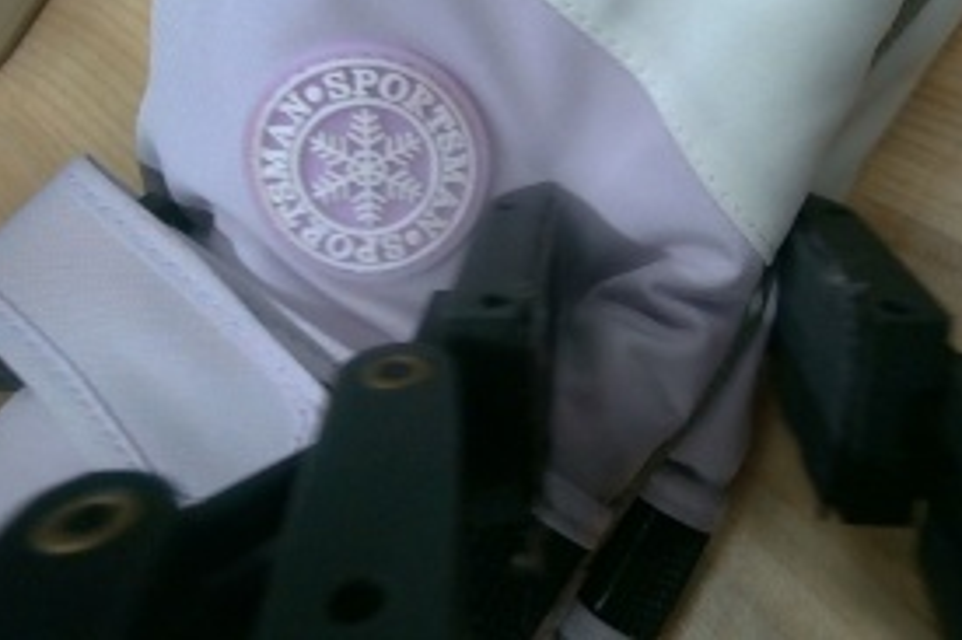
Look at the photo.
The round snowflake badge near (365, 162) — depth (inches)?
3.7 in.

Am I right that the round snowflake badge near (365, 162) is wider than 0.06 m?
No.

